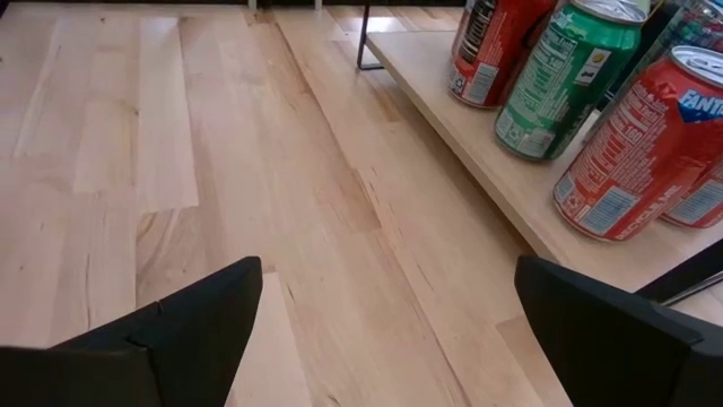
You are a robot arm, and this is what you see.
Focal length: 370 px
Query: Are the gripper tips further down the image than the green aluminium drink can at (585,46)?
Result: Yes.
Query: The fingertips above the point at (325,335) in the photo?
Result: Yes.
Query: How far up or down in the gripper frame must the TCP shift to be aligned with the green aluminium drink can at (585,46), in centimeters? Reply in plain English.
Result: Aligning the fingers with the green aluminium drink can at (585,46), as seen in the wrist camera, takes a vertical move of 7.0 centimeters up.
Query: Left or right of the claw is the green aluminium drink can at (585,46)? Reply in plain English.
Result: Horizontally, the green aluminium drink can at (585,46) is offset from the gripper to the right.
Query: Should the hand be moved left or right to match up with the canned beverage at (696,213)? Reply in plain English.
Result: The lateral correction needed for the canned beverage at (696,213) is to the right.
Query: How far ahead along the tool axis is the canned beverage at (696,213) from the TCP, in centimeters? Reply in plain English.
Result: The along-axis distance from the fingertips to the canned beverage at (696,213) works out to 16.2 centimeters.
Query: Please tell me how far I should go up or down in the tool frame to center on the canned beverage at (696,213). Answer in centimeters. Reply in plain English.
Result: In the gripper's frame, the vertical correction needed to align with the canned beverage at (696,213) is 4.7 centimeters down.
